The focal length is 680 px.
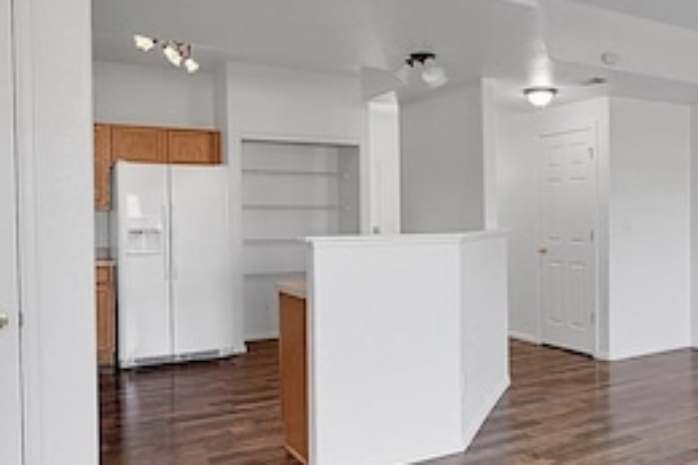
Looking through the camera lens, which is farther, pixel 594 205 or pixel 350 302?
pixel 594 205

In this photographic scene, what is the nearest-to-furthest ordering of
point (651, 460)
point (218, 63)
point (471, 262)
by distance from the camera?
1. point (651, 460)
2. point (471, 262)
3. point (218, 63)

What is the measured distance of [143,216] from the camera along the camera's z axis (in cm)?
666

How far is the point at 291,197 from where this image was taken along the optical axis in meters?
7.95

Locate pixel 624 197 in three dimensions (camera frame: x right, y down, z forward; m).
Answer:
(2.60, -0.33, 5.94)

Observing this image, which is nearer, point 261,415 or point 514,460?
point 514,460

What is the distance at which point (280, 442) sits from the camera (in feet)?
13.9

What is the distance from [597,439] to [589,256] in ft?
8.69

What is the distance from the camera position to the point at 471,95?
5.51m

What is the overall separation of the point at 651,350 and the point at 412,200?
270 centimetres

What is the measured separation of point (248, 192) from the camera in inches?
307

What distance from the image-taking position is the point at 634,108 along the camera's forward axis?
597 centimetres

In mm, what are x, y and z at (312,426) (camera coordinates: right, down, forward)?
(-136, 970, 3552)

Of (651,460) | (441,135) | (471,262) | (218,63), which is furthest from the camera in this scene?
(218,63)

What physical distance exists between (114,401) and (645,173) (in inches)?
190

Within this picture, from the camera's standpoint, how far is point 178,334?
6709 millimetres

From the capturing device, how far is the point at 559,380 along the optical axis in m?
5.32

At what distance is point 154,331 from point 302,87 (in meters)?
2.74

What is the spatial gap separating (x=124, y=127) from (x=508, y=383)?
14.0 feet

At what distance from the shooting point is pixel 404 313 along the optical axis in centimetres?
372

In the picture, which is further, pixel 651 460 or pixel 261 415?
pixel 261 415

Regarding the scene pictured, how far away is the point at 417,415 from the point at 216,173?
3820mm

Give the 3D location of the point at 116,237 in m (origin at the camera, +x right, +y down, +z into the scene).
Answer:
(-1.96, 0.04, 6.72)
